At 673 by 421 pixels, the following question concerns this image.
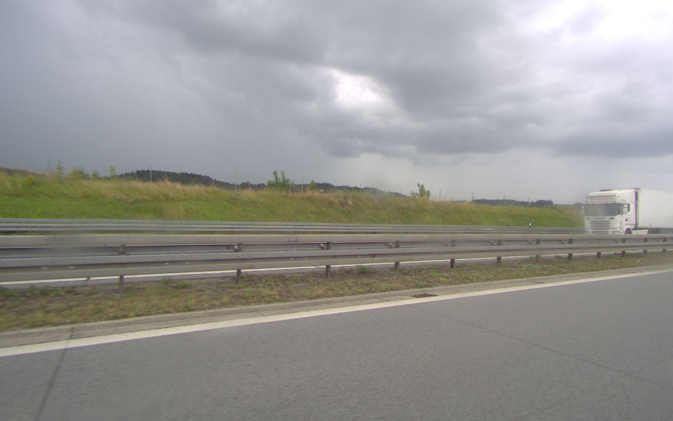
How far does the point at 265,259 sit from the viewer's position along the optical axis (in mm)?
7178

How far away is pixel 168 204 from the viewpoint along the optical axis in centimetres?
2267

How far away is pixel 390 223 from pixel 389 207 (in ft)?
9.36

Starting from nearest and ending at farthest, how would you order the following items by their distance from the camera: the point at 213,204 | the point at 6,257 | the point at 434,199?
the point at 6,257 < the point at 213,204 < the point at 434,199

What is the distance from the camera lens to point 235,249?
23.7 feet

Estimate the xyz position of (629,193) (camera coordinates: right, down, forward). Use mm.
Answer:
(22262, -1255, 27956)

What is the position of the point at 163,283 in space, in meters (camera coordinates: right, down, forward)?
(-3.12, 1.26, 6.60)

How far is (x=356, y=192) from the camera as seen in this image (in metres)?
31.4

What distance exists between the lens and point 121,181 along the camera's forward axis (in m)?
23.0

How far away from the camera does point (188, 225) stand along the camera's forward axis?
814 inches

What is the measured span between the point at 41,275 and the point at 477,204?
3768 cm

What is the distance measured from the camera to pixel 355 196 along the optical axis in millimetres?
31101

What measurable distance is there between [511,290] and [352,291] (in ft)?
11.1

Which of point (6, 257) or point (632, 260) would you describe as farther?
point (632, 260)

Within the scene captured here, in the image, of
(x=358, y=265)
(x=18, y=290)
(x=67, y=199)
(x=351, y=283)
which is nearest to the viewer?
(x=18, y=290)

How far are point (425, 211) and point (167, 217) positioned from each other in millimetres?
21451

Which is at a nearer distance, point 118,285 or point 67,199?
point 118,285

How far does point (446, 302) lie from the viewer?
654 centimetres

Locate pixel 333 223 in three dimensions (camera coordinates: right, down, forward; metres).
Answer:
(-0.23, 0.91, 26.41)

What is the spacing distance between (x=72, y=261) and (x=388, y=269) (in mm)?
6322

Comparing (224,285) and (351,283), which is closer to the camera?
(224,285)

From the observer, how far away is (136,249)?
659cm

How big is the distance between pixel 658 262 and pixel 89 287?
18023 millimetres
